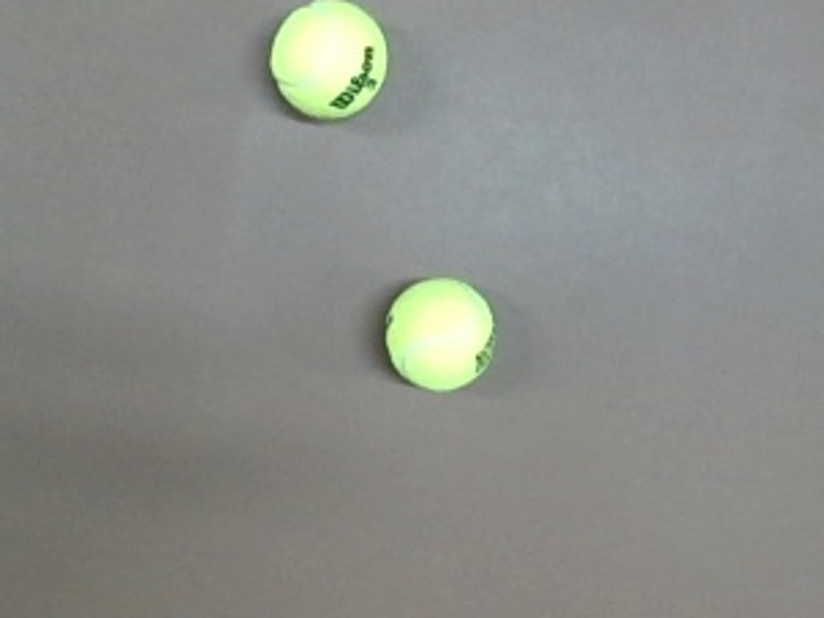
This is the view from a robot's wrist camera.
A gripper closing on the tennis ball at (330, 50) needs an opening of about 66mm.
